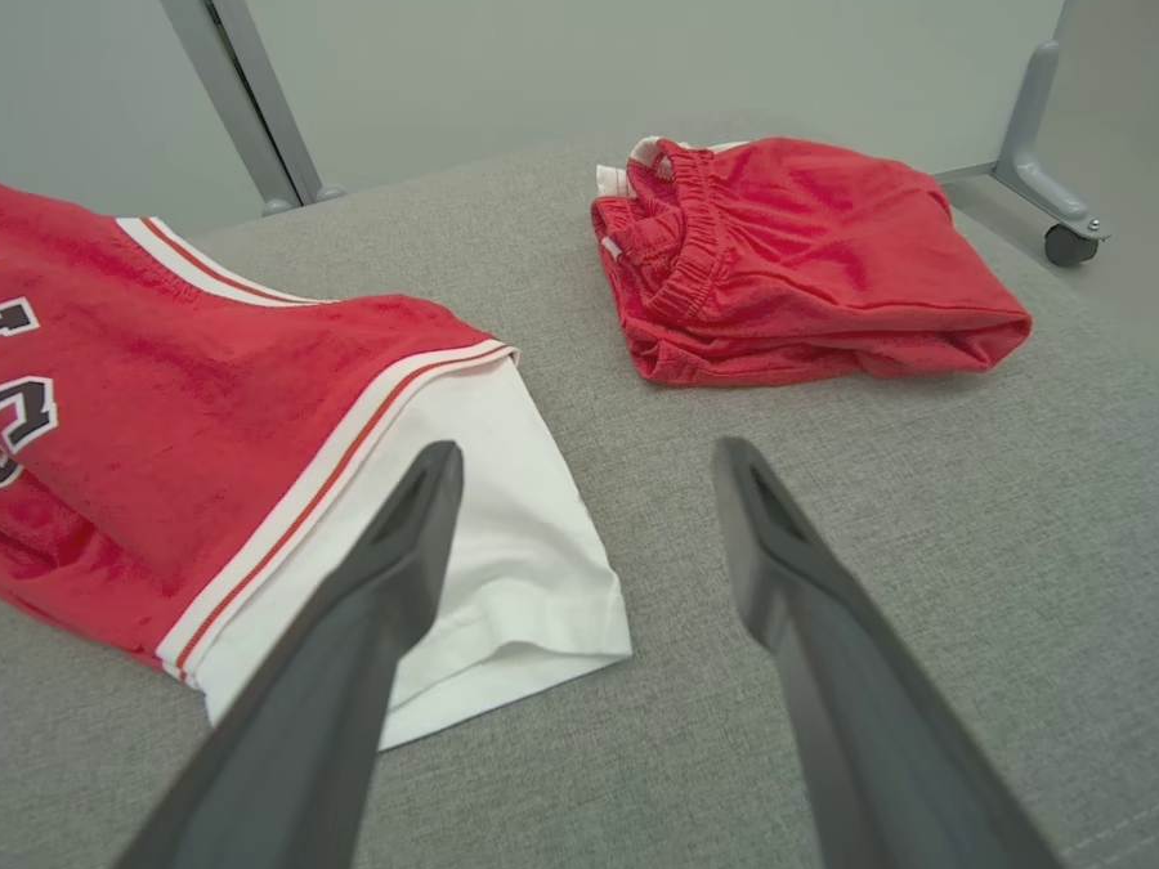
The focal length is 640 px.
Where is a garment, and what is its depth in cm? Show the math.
Position in the image: (726, 224)
Edges: (602, 261), (981, 261)
Size in the image = 981 - 602 = 379 px
True size ~ 16.2 cm
Depth = focal length * true size / size in the image = 640 * 16.2 / 379 = 27.4 cm
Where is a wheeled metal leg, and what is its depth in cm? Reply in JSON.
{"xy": [1082, 231], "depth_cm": 86.0}
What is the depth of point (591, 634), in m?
0.20
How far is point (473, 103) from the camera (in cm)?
73.9
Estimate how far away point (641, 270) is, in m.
0.27
